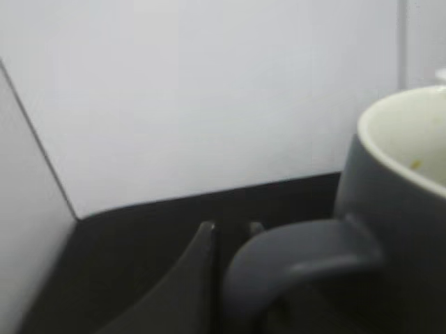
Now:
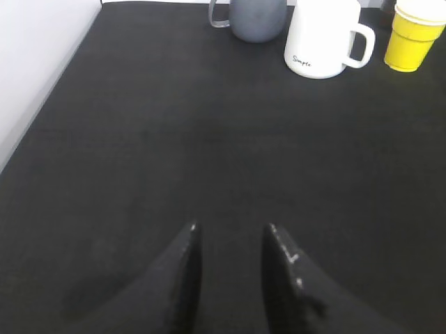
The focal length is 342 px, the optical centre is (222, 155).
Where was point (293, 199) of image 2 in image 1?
out of view
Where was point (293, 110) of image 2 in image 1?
out of view
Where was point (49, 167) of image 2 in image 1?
out of view
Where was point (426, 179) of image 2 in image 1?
out of view
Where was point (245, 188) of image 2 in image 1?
out of view
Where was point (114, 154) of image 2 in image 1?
out of view
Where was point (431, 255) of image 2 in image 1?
out of view
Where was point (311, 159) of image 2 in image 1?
out of view
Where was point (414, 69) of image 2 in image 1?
out of view
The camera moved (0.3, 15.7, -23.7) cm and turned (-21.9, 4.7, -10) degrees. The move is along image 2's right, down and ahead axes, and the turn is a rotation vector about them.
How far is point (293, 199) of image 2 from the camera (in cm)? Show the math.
In image 1: out of view, so can't triangulate
Depth by eye ≈ 33.9 cm
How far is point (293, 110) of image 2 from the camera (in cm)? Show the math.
In image 1: out of view, so can't triangulate
Depth by eye ≈ 41.8 cm
